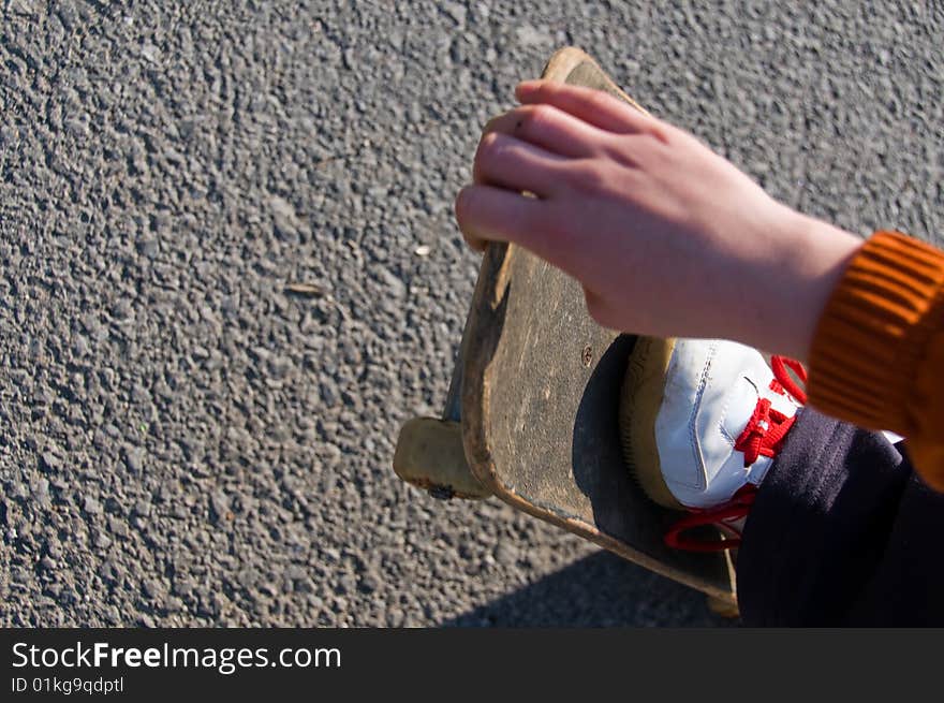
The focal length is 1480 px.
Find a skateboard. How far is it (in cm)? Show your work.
Position in the image: (548, 408)
Edge pixels: (544, 69), (591, 541)
Size in the image = sqrt((591 - 544)^2 + (541 - 69)^2) = 474 px
True size: about 21.0 cm
Depth = focal length * true size / size in the image = 1480 * 21.0 / 474 = 65.6 cm
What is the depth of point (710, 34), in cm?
95.6
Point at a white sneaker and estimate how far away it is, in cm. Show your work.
Position in the image: (706, 427)
Edge pixels: (697, 550), (710, 339)
Size in the image = sqrt((710 - 697)^2 + (550 - 339)^2) = 211 px
True size: about 10.3 cm
Depth = focal length * true size / size in the image = 1480 * 10.3 / 211 = 72.2 cm
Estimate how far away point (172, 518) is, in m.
0.817
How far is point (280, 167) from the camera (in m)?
0.877
